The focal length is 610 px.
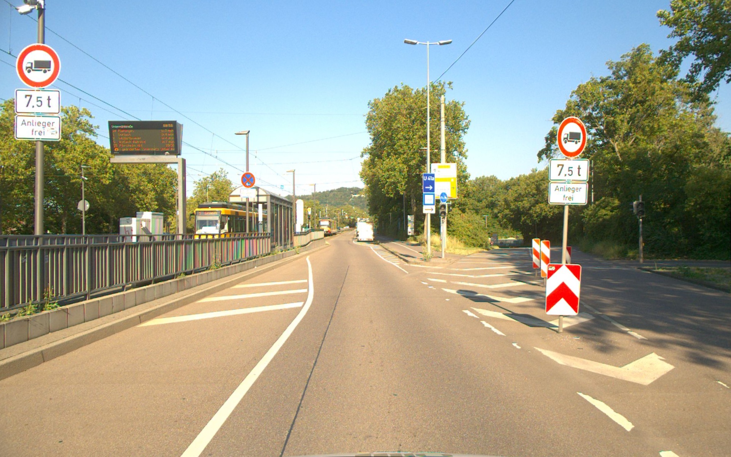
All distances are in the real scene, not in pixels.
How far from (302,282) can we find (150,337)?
10.8m

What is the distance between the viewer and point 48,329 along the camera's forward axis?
26.6 feet

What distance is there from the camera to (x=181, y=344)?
349 inches

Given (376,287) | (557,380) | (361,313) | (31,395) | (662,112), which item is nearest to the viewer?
(31,395)

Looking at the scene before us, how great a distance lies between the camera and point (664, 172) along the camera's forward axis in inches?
1470

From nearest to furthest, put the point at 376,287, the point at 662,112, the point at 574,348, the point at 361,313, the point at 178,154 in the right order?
the point at 574,348 → the point at 361,313 → the point at 178,154 → the point at 376,287 → the point at 662,112

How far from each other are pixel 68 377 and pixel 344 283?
1382cm

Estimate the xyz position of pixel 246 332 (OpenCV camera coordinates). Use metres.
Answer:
(-2.02, 1.64, 9.88)

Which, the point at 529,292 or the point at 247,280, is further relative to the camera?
the point at 247,280

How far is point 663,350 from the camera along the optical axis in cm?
857

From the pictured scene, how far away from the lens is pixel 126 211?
260 ft

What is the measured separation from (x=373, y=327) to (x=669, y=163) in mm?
33199

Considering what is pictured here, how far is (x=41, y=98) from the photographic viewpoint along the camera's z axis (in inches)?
335

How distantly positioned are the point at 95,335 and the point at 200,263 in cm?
729

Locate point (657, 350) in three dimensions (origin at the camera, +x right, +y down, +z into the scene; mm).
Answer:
(4012, 1679, 8617)

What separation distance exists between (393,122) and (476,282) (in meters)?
42.5

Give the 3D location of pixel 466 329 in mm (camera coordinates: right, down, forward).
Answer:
(1594, 1666, 10259)

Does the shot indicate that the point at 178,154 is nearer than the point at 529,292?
Yes

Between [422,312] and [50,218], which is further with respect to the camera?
[50,218]

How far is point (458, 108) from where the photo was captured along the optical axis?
62.4 m

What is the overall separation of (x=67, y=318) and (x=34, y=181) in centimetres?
5797

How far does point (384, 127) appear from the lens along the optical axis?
63.5 m

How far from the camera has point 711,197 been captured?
33.3 metres
